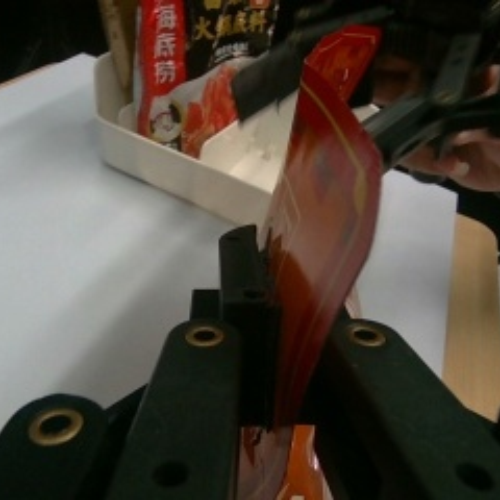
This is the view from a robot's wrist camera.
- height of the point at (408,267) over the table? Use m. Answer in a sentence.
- Relative to the table, the height of the point at (408,267) is 0.000 m.
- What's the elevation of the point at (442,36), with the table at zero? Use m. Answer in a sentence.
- Measured up from the table, the point at (442,36) is at 0.200 m.
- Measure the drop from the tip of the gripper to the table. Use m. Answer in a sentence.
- To bring its tips level with the table, the hand must descend 0.167 m.
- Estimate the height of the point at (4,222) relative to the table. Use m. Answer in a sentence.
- Measured up from the table, the point at (4,222) is at 0.000 m.
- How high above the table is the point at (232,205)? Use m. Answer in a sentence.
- Relative to the table, the height of the point at (232,205) is 0.023 m.
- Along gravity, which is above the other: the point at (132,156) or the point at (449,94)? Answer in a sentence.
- Of the point at (132,156) and the point at (449,94), the point at (449,94) is higher.
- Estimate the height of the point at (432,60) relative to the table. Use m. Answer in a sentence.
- Relative to the table, the height of the point at (432,60) is 0.190 m.
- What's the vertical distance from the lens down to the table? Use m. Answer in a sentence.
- The camera is 0.247 m above the table.
